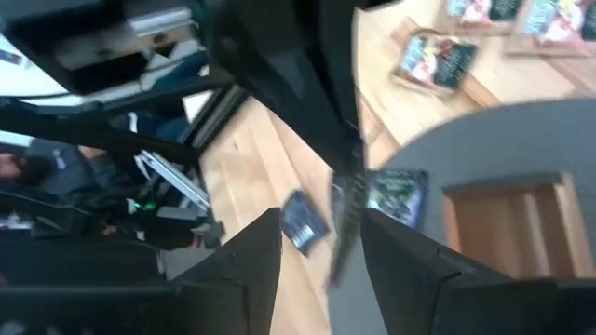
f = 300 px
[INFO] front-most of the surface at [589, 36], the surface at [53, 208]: the surface at [589, 36]
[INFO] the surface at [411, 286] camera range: 2.8 inches
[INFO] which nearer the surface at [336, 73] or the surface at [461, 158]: the surface at [336, 73]
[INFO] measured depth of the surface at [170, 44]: 4.9 inches
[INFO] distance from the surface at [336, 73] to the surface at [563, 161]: 8.8 inches
